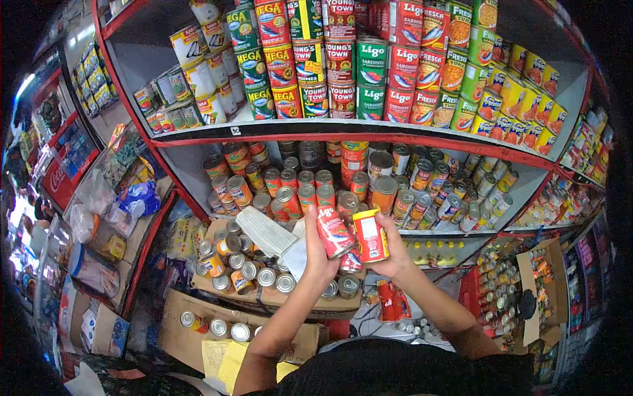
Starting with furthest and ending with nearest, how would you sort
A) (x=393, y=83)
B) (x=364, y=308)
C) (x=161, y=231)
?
(x=364, y=308) → (x=161, y=231) → (x=393, y=83)

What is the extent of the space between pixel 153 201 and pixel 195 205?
198mm

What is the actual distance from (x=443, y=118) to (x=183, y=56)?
522 mm

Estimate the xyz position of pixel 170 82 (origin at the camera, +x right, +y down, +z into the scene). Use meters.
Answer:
(-0.317, -0.251, 0.308)

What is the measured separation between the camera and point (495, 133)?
0.29 metres

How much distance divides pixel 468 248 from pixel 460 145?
77.2cm

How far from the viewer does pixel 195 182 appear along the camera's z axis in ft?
2.09

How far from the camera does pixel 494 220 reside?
548 mm

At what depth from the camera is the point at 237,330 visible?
1.326ft

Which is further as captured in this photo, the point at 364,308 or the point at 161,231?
the point at 364,308

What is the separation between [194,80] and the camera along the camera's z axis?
30.6 cm

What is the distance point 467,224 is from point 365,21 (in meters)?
0.70

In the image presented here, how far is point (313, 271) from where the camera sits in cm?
31.0

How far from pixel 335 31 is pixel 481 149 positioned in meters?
0.38

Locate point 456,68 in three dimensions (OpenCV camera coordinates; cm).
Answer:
(25.2, -22.6, 23.7)

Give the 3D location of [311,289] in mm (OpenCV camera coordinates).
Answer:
(-4, 150, 304)

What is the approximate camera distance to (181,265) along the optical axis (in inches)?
27.28

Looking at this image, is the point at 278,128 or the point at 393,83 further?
the point at 278,128

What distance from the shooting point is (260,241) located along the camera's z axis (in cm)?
55.7

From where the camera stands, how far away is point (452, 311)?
26.8 centimetres

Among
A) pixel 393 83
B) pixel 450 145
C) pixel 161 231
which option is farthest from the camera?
pixel 161 231

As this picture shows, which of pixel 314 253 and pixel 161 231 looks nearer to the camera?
pixel 314 253

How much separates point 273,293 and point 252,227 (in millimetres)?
209
